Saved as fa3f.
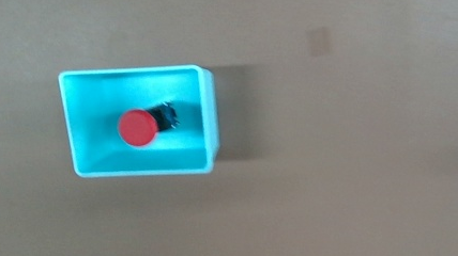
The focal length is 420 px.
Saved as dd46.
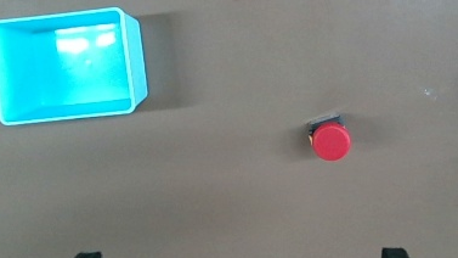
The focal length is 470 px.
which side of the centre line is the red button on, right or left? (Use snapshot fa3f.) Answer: Left.
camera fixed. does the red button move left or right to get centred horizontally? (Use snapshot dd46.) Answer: Left.
